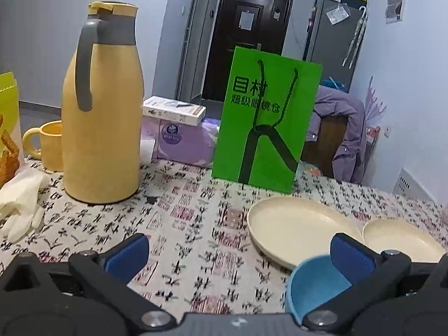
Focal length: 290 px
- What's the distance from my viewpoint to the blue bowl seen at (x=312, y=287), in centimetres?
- I'd estimate 29.6 cm.
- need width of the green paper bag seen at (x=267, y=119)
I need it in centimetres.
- That'd be about 16.9 cm.
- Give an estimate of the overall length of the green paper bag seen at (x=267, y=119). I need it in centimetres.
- That's around 26.6 cm.
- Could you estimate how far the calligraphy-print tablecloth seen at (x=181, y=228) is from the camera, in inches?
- Roughly 16.4 in.
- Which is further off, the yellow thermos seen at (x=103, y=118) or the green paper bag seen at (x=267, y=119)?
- The green paper bag lies farther out.
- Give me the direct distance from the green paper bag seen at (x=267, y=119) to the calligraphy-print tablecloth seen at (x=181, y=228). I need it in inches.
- approx 10.3 in
